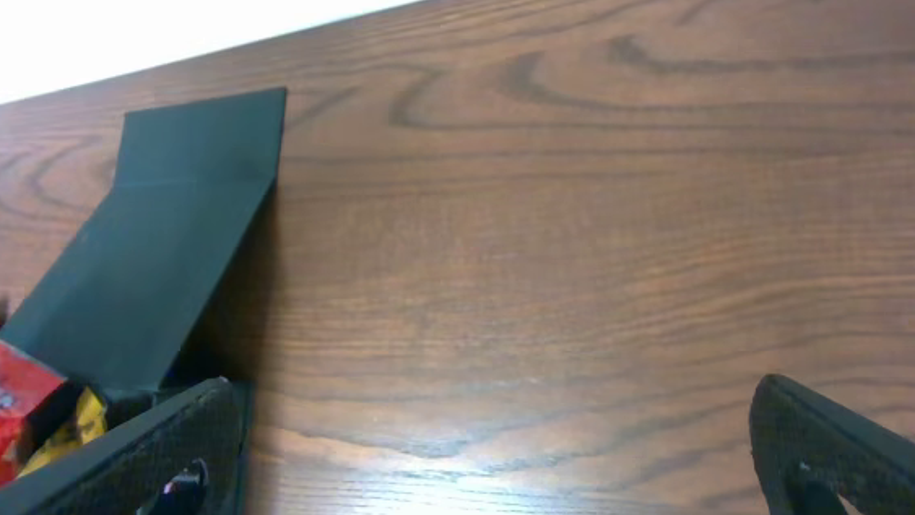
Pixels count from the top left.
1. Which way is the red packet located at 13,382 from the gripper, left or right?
left
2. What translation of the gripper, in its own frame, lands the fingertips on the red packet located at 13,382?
11.8 inches left, then 6.2 inches down, then 7.3 inches forward
